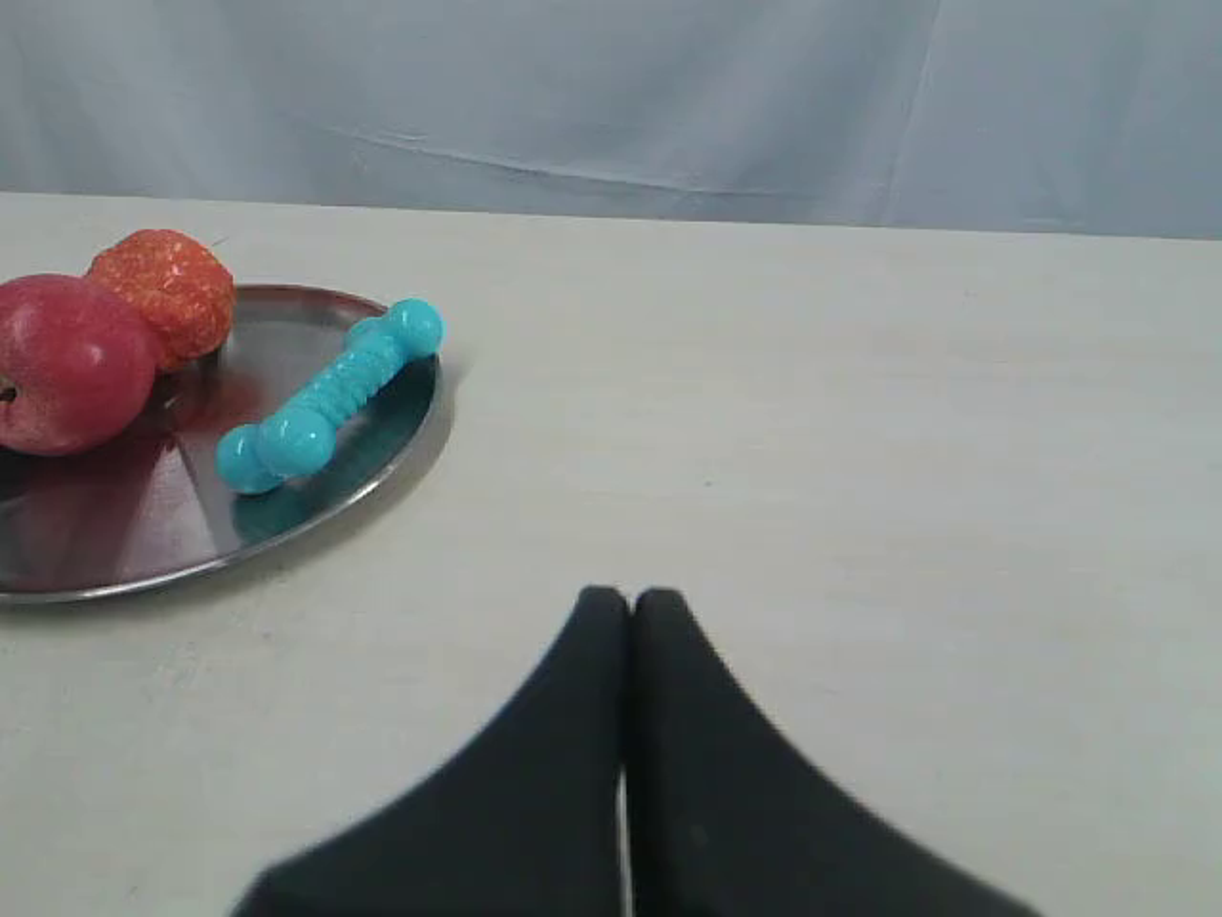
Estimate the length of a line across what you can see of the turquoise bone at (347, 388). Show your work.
True size ≈ 13.8 cm
Endpoints: (230, 488), (437, 313)
Size in the image = sqrt((437 - 230)^2 + (488 - 313)^2) = 271 px
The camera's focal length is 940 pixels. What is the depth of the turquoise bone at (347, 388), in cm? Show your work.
Depth = focal length * true size / size in the image = 940 * 13.8 / 271 = 47.9 cm
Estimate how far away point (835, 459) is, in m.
0.440
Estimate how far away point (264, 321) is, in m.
0.548
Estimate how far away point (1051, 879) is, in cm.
27.3
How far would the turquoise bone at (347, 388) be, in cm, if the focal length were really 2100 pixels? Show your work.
Depth = focal length * true size / size in the image = 2100 * 13.8 / 271 = 106.9 cm
